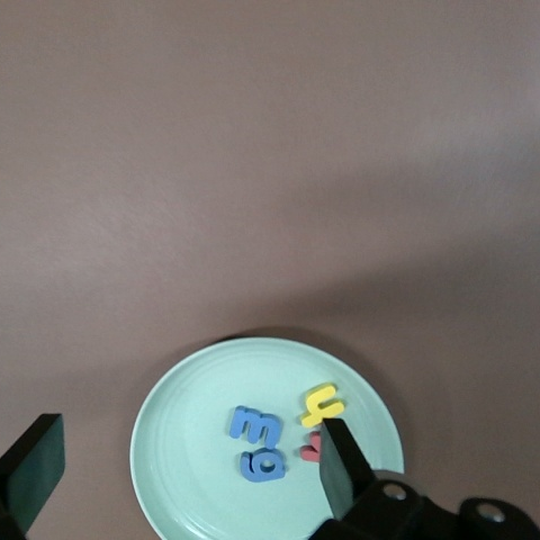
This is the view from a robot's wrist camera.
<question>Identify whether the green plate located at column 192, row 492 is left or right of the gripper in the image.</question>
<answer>To reach the green plate located at column 192, row 492, the hand has to go left.</answer>
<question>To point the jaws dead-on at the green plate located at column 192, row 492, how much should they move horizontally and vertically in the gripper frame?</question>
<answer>The sideways and vertical offset from the gripper's axis to the green plate located at column 192, row 492 is 0.012 meters to the left and 0.129 meters down.</answer>
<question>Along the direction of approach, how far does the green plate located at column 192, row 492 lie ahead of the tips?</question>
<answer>For the fingertips to be even with the green plate located at column 192, row 492, the arm must advance 0.174 meters.</answer>
